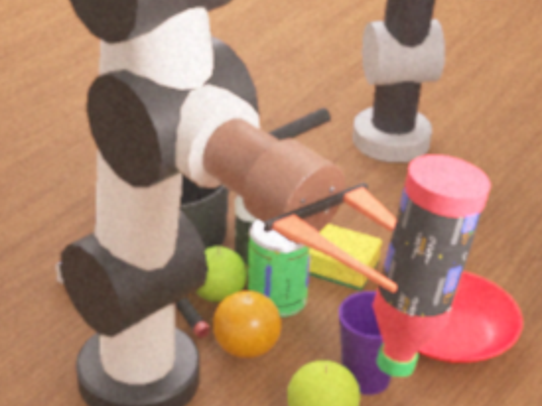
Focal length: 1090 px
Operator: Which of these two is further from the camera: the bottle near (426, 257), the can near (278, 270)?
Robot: The can
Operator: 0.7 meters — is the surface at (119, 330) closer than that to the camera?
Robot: No
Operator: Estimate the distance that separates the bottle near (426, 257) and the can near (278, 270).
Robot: 0.52 meters
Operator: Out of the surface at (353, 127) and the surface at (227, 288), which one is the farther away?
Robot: The surface at (353, 127)
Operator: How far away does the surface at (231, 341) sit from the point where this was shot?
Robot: 1.24 meters
